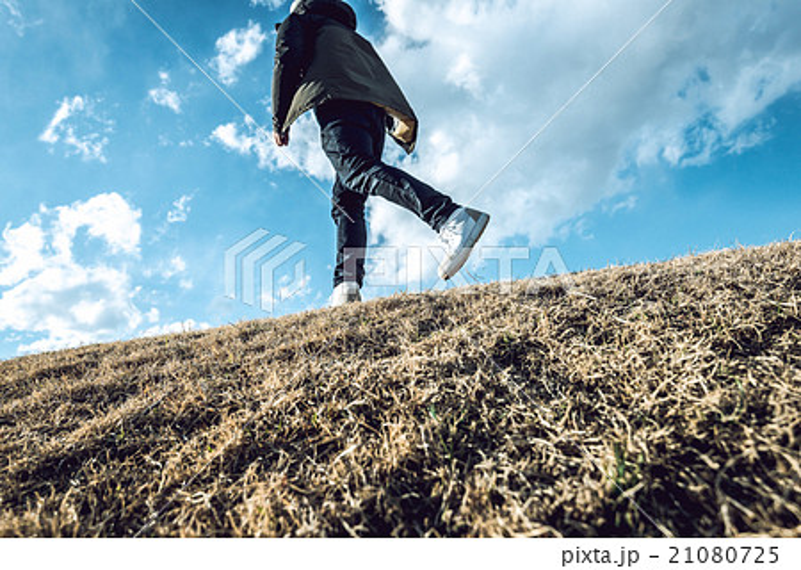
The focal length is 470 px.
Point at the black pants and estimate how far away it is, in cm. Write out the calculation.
Location: (367, 180)
Edges: (349, 102), (362, 284)
Apparent size = sqrt((362 - 349)^2 + (284 - 102)^2) = 182 px
Actual size ≈ 76.0 cm
Distance = focal length * actual size / apparent size = 470 * 76.0 / 182 = 196.3 cm
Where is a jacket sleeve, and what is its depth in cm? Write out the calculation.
Location: (289, 66)
Edges: (278, 130), (296, 15)
Apparent size = sqrt((296 - 278)^2 + (130 - 15)^2) = 116 px
Actual size ≈ 51.6 cm
Distance = focal length * actual size / apparent size = 470 * 51.6 / 116 = 209.1 cm
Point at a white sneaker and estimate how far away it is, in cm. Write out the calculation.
Location: (460, 239)
Edges: (442, 278), (474, 211)
Apparent size = sqrt((474 - 442)^2 + (278 - 211)^2) = 74 px
Actual size ≈ 26.7 cm
Distance = focal length * actual size / apparent size = 470 * 26.7 / 74 = 169.6 cm
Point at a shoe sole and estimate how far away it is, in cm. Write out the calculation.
Location: (467, 248)
Edges: (444, 280), (488, 214)
Apparent size = sqrt((488 - 444)^2 + (280 - 214)^2) = 79 px
Actual size ≈ 28.9 cm
Distance = focal length * actual size / apparent size = 470 * 28.9 / 79 = 171.9 cm
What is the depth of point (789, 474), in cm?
83.3
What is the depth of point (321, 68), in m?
2.046
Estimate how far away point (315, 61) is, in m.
2.089
